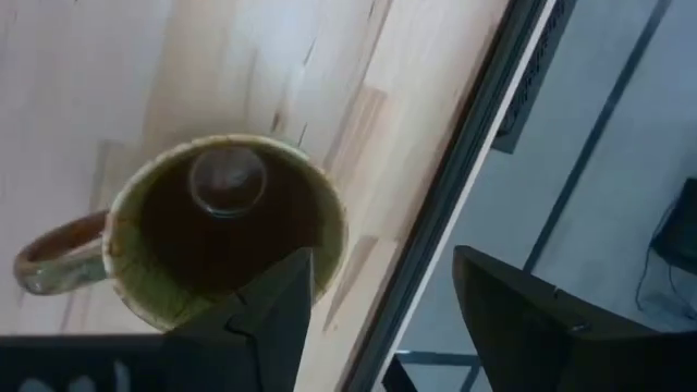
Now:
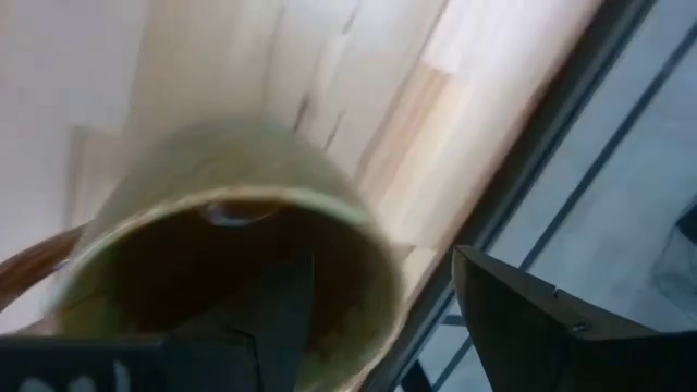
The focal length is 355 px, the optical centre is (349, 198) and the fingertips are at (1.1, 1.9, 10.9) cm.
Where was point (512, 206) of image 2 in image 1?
[454, 194]
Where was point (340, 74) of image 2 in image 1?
[303, 95]
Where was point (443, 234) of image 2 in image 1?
[402, 225]
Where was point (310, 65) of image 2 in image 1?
[280, 89]
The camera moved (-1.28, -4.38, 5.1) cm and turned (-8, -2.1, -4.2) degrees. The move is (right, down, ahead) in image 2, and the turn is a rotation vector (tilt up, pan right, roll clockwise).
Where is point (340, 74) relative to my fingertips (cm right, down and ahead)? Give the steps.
Same point in image 1: (303, 95)
Lens distortion: small
Corrected for the turn = (303, 95) rotated by (8, 2.1, 4.2) degrees = (324, 36)
Shift in y = 36 - 74 = -38 px
Pixels from centre = 36 - 198 = -162 px
Depth = (focal length * move down - pixels from centre * move ahead) / shift = (355 * (-4.38) - (-162) * 5.1) / (-38) = (-1554.9 - (-826.2)) / (-38) = -728.7 / (-38) = 19.2 cm
Right of the camera = (x - centre x) * depth / focal length = (340 - 349) * 19.2 / 355 = -0.5 cm
Down from the camera = (y - centre y) * depth / focal length = (74 - 198) * 19.2 / 355 = -6.7 cm
From the fingertips = (right, down, depth) - fingertips = (-0.5, -6.7, 19.2) - (1.1, 1.9, 10.9) = (-1.6, -8.6, 8.3) cm
Between the fingers? no
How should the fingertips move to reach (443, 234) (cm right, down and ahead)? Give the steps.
Same point in image 1: (402, 225)
Lens distortion: small
Corrected for the turn = (402, 225) rotated by (8, 2.1, 4.2) degrees = (415, 180)
Shift in y = 180 - 234 = -54 px
Pixels from centre = 180 - 198 = -18 px
Depth = (focal length * move down - pixels from centre * move ahead) / shift = (355 * (-4.38) - (-18) * 5.1) / (-54) = (-1554.9 - (-91.8)) / (-54) = -1463.1 / (-54) = 27.1 cm
Right of the camera = (x - centre x) * depth / focal length = (443 - 349) * 27.1 / 355 = 7.2 cm
Down from the camera = (y - centre y) * depth / focal length = (234 - 198) * 27.1 / 355 = 2.7 cm
From the fingertips = (right, down, depth) - fingertips = (7.2, 2.7, 27.1) - (1.1, 1.9, 10.9) = (6.1, 0.8, 16.2) cm
Between the fingers? no
